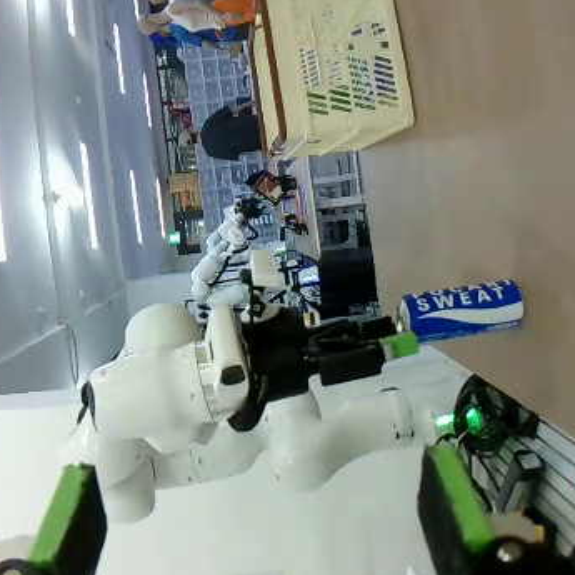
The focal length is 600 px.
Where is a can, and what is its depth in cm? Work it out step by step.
Position in the image: (464, 307)
Edges: (457, 286), (464, 336)
Size in the image = √((464 - 457)² + (336 - 286)²) = 50 px
Actual size ≈ 5.0 cm
Depth = focal length × actual size / size in the image = 600 × 5.0 / 50 = 60.0 cm
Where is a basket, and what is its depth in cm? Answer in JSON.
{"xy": [332, 64], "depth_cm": 80.8}
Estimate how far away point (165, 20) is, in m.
4.417
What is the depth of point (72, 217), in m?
4.664
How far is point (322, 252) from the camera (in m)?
3.432
